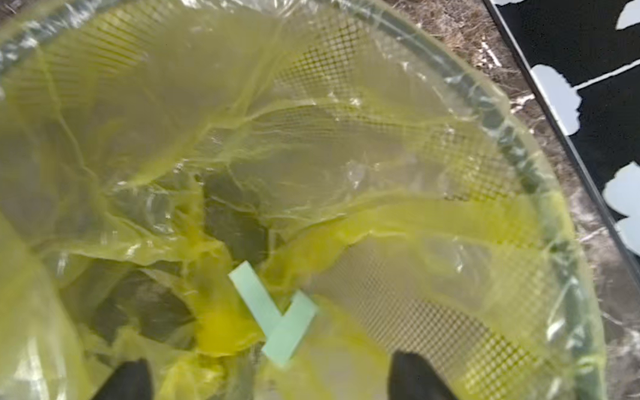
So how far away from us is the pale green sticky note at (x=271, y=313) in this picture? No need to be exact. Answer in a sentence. Measured from the camera, the pale green sticky note at (x=271, y=313) is 34 centimeters away.
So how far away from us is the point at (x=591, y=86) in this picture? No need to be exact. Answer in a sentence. Measured from the camera, the point at (x=591, y=86) is 60 centimeters away.
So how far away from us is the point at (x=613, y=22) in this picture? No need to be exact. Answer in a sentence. Measured from the camera, the point at (x=613, y=22) is 54 centimeters away.
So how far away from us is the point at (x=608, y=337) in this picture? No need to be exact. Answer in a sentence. Measured from the camera, the point at (x=608, y=337) is 53 centimeters away.
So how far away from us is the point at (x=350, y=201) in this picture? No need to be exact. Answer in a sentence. Measured from the camera, the point at (x=350, y=201) is 25 centimeters away.
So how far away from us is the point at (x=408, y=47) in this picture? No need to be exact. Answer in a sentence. Measured from the camera, the point at (x=408, y=47) is 17 centimeters away.
